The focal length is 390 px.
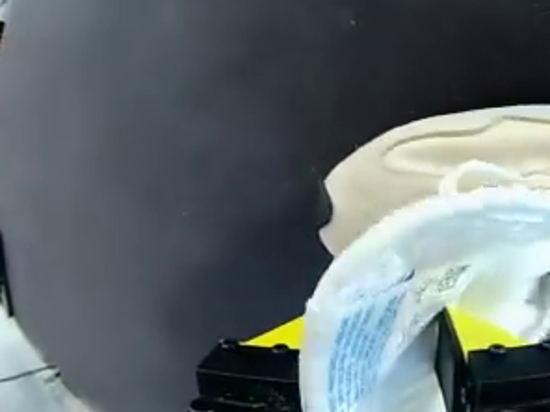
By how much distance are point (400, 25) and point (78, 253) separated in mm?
368

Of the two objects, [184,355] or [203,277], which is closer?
[203,277]

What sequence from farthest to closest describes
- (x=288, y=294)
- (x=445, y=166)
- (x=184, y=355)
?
(x=184, y=355), (x=288, y=294), (x=445, y=166)

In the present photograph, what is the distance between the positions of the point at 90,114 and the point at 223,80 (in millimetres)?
168

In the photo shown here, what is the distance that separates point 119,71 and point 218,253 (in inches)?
6.94

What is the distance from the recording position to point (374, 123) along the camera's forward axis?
0.20 meters

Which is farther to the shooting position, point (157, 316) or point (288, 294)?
point (157, 316)

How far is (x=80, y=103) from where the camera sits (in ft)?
1.14

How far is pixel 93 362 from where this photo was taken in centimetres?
41.5

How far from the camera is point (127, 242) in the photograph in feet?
1.08

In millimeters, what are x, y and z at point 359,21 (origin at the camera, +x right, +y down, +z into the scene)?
(44, -104, 201)

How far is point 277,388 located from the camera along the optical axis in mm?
84

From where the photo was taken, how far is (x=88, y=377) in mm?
435

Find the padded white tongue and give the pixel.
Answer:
(366,355)

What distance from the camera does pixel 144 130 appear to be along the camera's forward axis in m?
0.30

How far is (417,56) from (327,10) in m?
0.06

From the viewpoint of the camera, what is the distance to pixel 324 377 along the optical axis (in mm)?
84

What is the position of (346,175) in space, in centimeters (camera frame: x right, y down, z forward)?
(2.9, -1.3, 15.9)
